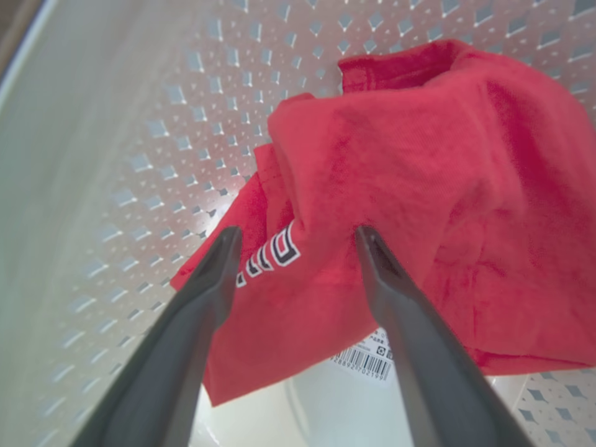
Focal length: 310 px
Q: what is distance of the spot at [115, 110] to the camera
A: 22.2 cm
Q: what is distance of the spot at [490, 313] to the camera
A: 12.1 cm
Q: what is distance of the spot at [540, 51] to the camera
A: 10.4 cm
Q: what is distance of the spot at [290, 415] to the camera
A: 19.3 cm
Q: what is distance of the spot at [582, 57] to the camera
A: 9.8 cm
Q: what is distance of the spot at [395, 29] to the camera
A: 12.6 cm
